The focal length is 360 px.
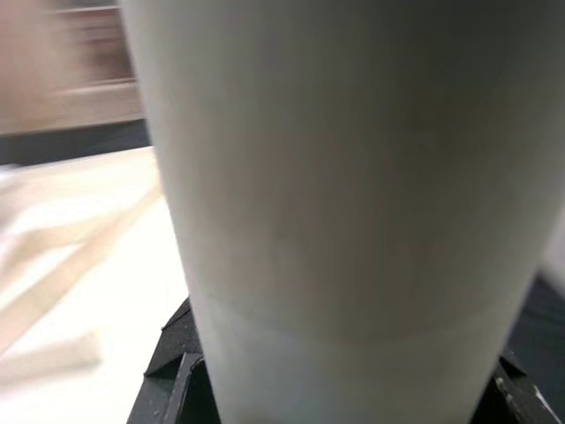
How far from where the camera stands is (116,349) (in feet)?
0.823

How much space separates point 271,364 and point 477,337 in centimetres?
3.3

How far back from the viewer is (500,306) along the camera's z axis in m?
0.055

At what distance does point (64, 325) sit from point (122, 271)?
6.0cm

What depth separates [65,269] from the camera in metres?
0.320

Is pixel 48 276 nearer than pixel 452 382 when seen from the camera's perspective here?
No

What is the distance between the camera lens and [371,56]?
37mm

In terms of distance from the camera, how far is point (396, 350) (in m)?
0.053

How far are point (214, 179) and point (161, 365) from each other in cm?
4.1

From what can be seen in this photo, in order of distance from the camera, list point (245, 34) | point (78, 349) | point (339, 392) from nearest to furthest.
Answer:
point (245, 34)
point (339, 392)
point (78, 349)

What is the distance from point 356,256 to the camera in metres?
0.045

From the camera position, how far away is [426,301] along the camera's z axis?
4.8 centimetres

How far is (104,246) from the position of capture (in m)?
0.345

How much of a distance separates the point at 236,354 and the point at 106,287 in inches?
11.09

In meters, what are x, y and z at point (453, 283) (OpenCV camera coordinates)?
(0.023, 0.010, 0.048)

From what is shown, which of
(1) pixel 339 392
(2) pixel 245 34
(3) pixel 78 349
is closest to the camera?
(2) pixel 245 34

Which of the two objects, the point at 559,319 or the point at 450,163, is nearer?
the point at 450,163

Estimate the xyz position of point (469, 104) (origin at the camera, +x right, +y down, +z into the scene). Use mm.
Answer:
(21, -12, 39)

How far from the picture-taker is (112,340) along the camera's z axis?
257 millimetres

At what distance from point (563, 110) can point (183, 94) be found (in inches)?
1.75

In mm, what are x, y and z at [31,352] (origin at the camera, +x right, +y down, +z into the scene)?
(-176, 101, 254)

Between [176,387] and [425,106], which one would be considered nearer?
[425,106]
